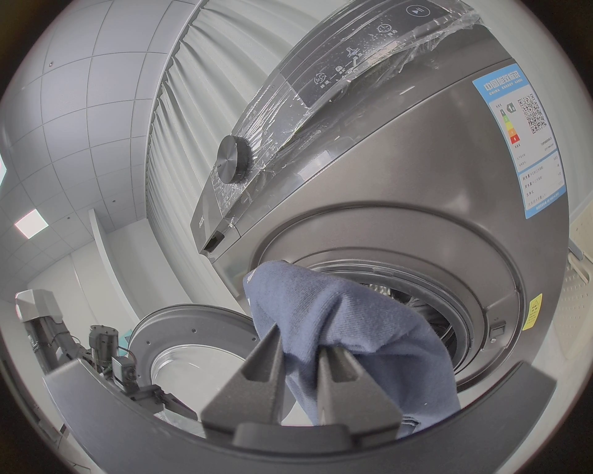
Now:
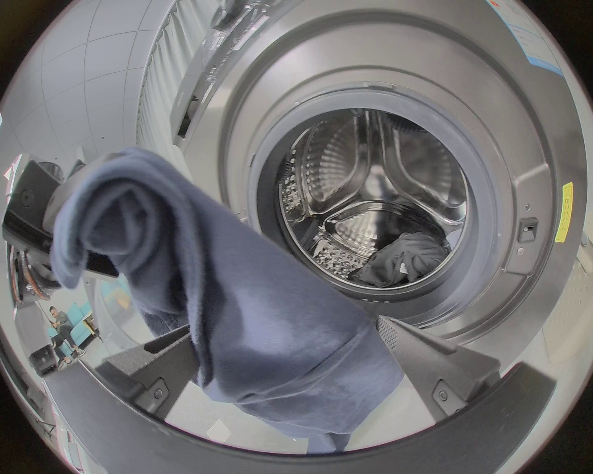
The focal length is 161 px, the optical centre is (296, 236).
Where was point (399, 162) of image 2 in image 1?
hidden
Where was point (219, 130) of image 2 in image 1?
[249, 264]
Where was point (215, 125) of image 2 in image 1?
[245, 259]
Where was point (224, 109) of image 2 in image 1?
[252, 253]
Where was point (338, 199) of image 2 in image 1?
hidden
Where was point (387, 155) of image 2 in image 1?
hidden
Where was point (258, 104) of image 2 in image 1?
[283, 255]
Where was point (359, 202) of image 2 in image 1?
hidden
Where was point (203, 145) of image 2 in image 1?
[233, 266]
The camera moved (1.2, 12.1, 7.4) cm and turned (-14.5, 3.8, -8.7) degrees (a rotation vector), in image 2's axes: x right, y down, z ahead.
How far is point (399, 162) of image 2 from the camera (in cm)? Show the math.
In image 1: hidden, so can't triangulate
Estimated depth ≈ 31.5 cm
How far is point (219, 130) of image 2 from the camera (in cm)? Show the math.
In image 1: (249, 264)
Lens distortion: too large to triangulate
Estimated depth ≈ 19.2 cm
